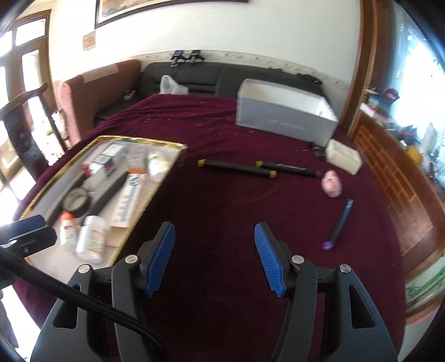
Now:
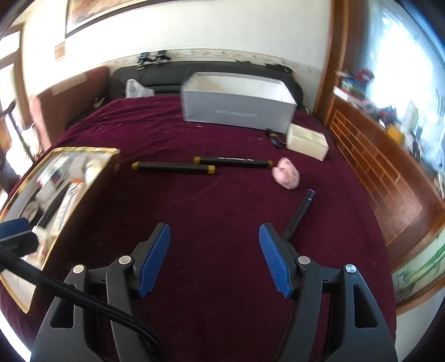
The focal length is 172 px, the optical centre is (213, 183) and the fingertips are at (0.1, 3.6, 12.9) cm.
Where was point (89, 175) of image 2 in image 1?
[154, 167]
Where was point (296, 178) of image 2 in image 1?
[340, 189]
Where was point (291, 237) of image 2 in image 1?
[337, 238]
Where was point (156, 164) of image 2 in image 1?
[221, 163]
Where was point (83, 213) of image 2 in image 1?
[154, 206]
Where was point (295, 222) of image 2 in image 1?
[338, 227]
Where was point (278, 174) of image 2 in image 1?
[326, 184]
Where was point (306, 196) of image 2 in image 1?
[345, 205]
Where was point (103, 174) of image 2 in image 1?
[173, 168]
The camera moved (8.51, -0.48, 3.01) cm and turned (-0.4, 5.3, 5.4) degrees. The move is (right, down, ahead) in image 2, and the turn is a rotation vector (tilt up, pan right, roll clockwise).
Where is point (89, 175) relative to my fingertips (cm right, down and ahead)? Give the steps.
Match in image 1: (154, 167)
Lens distortion: too large to triangulate
Depth by eye: about 24.1 cm
Right of the camera: about -21.5 cm
Down from the camera: about -1.3 cm
From the fingertips = (right, down, depth) - fingertips = (-21.5, -1.3, 24.1) - (0.1, 3.6, 12.9) = (-21.6, -4.9, 11.2) cm
Would closing now pinch that exact spot? no
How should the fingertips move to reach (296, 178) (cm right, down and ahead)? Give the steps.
Match in image 1: (340, 189)
Lens distortion: too large to triangulate
Depth by eye: about 27.7 cm
Right of the camera: about 14.5 cm
Down from the camera: about -0.8 cm
From the fingertips = (right, down, depth) - fingertips = (14.5, -0.8, 27.7) - (0.1, 3.6, 12.9) = (14.4, -4.4, 14.8) cm
Would closing now pinch that exact spot? no
